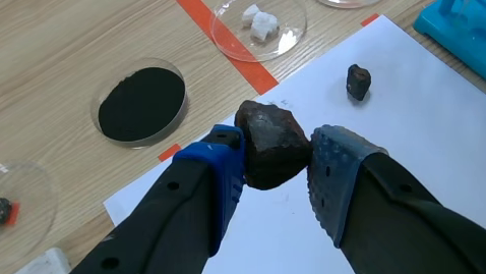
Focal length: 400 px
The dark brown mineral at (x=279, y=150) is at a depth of 13 cm.
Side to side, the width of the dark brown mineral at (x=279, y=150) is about 2 cm.
